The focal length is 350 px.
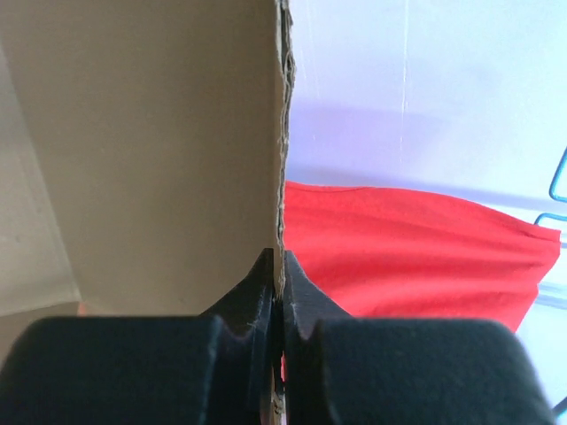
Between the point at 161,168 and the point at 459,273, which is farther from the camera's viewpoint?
the point at 459,273

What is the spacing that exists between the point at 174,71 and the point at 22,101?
0.091 meters

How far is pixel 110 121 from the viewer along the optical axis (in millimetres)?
193

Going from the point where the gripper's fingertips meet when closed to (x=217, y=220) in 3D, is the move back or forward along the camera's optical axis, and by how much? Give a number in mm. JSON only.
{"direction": "forward", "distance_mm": 66}

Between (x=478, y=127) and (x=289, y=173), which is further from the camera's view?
(x=289, y=173)

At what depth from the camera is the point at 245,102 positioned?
18.5 centimetres

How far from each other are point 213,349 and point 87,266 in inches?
9.56

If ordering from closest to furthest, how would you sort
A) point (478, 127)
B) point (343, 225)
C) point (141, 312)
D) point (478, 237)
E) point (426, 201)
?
point (141, 312) → point (478, 237) → point (426, 201) → point (343, 225) → point (478, 127)

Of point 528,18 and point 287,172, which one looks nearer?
point 528,18

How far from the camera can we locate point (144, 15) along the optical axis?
6.66 inches

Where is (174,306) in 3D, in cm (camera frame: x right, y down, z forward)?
(-7.6, 6.9, 24.6)

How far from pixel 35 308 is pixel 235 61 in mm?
234

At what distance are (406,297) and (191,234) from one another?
288 millimetres

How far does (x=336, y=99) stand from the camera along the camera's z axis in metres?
0.548

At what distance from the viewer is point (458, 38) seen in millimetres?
425

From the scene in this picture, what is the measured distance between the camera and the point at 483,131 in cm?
49.2

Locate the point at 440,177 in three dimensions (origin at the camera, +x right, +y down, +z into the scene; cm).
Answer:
(26.6, -5.5, 57.1)

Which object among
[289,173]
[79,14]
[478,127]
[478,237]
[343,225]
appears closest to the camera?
[79,14]

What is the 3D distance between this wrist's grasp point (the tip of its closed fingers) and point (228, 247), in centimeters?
7.9

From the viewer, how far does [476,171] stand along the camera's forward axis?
539mm

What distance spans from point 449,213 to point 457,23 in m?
0.234

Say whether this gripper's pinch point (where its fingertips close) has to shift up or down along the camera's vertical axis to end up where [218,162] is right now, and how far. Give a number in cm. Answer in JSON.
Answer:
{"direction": "up", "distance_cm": 4.7}

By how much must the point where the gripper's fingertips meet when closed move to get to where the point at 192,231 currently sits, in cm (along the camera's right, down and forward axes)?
(-5.0, -0.6, 7.0)

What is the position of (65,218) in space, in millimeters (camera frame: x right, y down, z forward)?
(-141, 5, 222)

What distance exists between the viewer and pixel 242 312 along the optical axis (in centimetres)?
8.1

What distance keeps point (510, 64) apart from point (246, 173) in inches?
16.08

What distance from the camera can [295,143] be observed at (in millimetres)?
639
